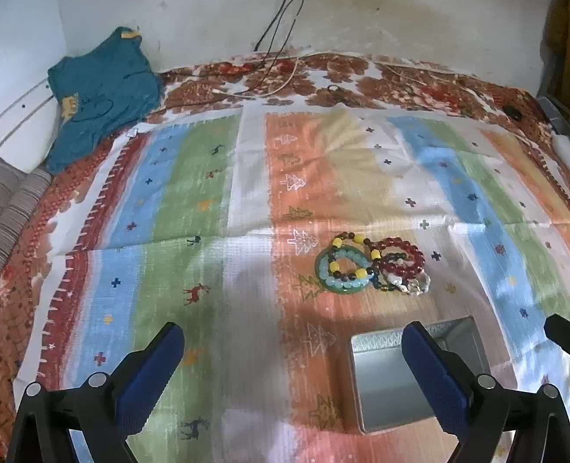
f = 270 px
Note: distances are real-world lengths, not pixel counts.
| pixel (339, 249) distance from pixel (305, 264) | 49 millimeters. |
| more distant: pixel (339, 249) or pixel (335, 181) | Pixel (335, 181). |
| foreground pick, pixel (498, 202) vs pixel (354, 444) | Pixel (354, 444). |
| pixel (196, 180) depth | 453 millimeters. |
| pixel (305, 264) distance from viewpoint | 343 millimeters. |
